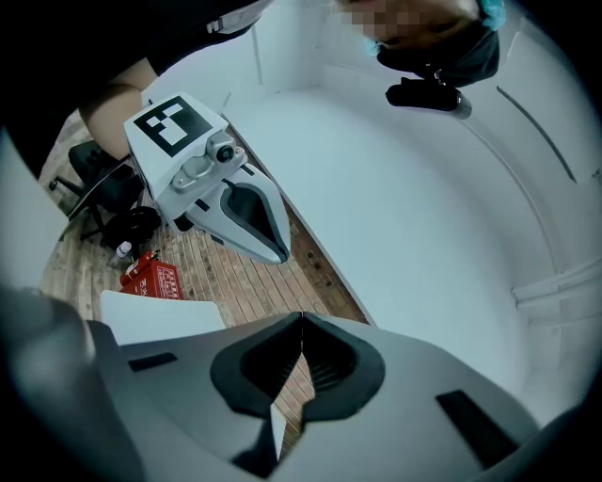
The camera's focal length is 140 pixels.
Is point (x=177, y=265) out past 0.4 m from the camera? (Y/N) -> Y.
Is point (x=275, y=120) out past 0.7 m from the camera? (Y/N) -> Y.
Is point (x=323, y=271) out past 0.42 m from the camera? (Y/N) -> Y.
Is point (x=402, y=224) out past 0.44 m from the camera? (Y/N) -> Y.
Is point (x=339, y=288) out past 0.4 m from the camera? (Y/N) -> Y.
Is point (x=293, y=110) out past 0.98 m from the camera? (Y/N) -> Y.
